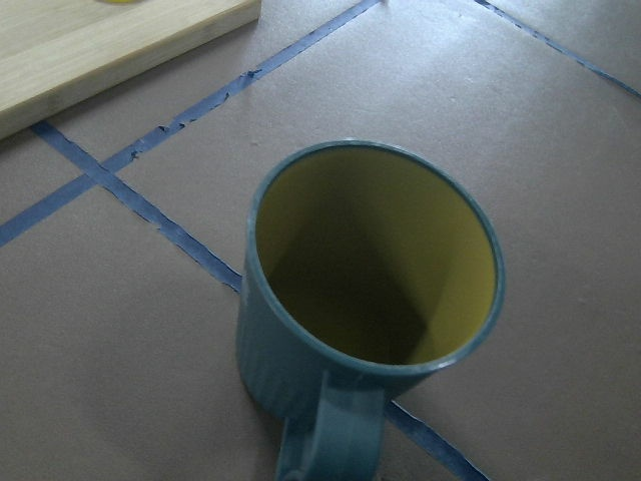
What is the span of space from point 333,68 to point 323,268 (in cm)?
18.9

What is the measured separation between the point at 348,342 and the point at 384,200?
2.83 inches

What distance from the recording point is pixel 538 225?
302 millimetres

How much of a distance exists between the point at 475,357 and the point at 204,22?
10.61 inches

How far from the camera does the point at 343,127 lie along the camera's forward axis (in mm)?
309

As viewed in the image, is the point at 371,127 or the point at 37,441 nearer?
the point at 37,441

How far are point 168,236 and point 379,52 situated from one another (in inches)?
9.09

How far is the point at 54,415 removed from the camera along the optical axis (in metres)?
0.182

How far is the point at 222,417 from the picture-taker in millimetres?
196

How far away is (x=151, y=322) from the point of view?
21.0 centimetres

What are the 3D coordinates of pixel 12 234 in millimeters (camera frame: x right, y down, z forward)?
(-144, -4, 217)

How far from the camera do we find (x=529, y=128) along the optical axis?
1.173 ft

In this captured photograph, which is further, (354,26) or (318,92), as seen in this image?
(354,26)

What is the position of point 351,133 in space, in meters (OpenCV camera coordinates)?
(0.020, -0.072, 0.308)

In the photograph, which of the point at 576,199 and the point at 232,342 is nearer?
the point at 232,342

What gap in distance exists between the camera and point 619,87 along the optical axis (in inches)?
16.79

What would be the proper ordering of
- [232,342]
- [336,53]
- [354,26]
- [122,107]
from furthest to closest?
[354,26]
[336,53]
[122,107]
[232,342]

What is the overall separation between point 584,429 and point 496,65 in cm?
29.5

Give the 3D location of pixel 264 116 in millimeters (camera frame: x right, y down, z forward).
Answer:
(-36, -81, 298)

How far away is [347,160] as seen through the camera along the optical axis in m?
0.167

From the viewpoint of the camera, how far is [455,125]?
338 mm

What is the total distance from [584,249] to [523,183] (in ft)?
0.190

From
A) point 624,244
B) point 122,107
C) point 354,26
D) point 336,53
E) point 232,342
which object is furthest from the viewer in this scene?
point 354,26
